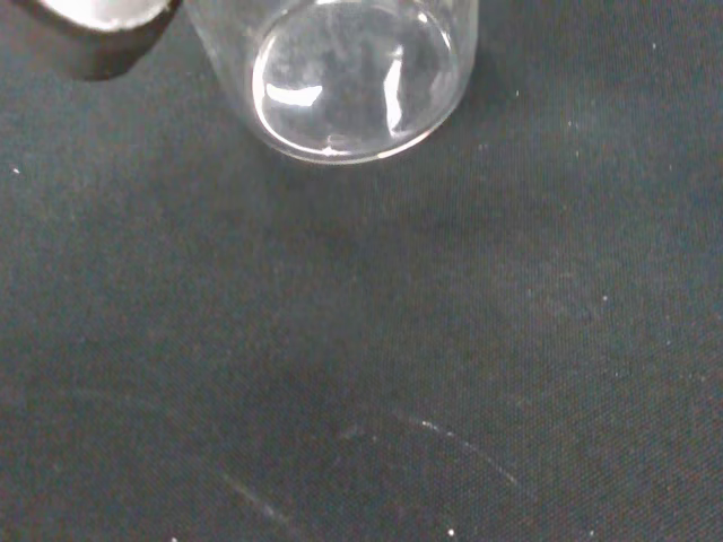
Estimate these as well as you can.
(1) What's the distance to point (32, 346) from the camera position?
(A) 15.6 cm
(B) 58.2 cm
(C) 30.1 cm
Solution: A
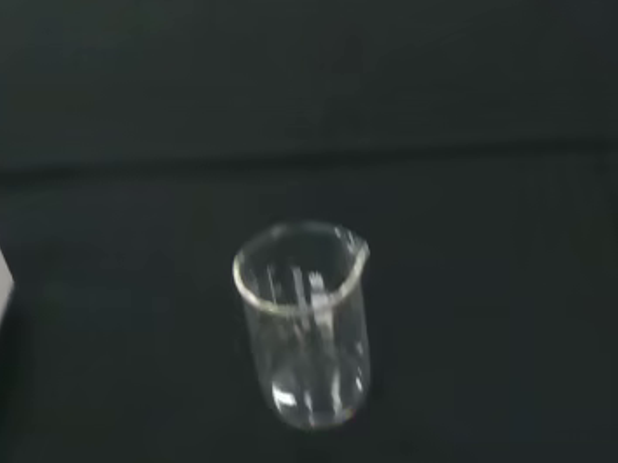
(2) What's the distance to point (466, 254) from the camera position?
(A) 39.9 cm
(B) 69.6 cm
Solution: B
